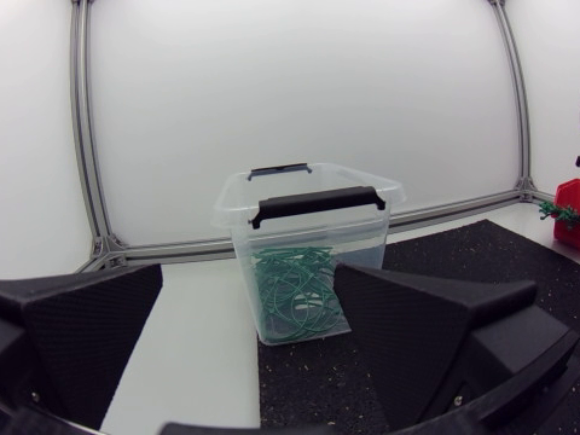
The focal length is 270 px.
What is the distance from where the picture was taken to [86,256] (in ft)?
1.65

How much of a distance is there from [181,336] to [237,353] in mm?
88

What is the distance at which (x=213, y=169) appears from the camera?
0.58m

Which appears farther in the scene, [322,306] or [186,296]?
[186,296]

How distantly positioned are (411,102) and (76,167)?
2.766ft

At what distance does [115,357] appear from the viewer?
0.06 meters

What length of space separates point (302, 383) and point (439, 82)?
0.76m

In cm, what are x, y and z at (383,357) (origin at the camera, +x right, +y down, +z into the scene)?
(3.0, 4.3, 7.4)

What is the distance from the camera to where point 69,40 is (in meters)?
0.39

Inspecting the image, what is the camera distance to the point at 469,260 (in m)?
0.43

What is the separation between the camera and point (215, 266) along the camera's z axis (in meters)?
0.55

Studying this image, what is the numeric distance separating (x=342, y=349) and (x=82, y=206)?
61.5 cm

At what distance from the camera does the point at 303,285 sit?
0.888 feet

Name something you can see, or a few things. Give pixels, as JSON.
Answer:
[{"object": "transparent bin", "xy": [355, 235]}]

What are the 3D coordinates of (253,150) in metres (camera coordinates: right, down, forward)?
(-0.080, -0.148, 0.587)

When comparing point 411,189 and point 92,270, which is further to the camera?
point 411,189

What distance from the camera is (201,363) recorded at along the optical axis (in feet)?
0.92

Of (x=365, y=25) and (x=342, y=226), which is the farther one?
(x=365, y=25)
